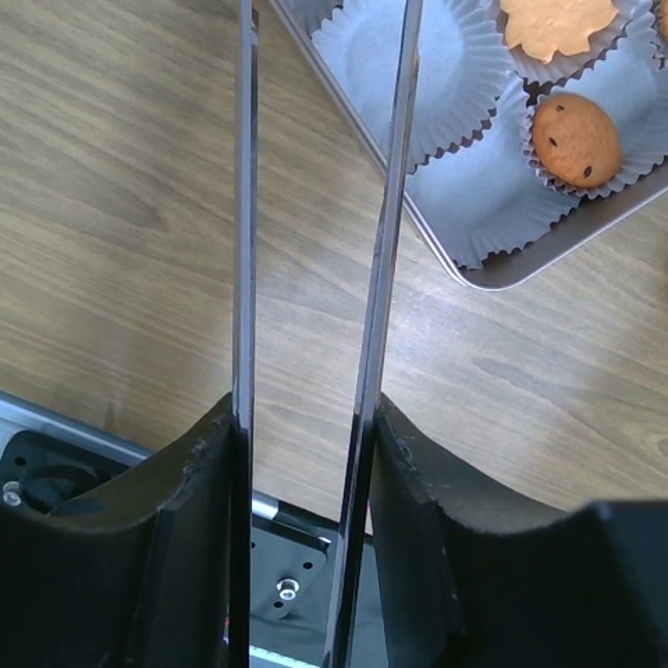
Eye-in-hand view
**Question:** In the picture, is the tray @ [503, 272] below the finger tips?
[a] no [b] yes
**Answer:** a

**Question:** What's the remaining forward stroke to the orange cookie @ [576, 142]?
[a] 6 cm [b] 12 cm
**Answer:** b

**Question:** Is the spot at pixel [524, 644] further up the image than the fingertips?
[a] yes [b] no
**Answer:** b

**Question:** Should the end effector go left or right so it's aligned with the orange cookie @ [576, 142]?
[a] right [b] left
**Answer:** a

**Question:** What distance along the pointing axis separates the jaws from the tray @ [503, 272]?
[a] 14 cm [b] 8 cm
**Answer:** b

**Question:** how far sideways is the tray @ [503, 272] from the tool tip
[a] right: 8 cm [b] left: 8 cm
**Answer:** a

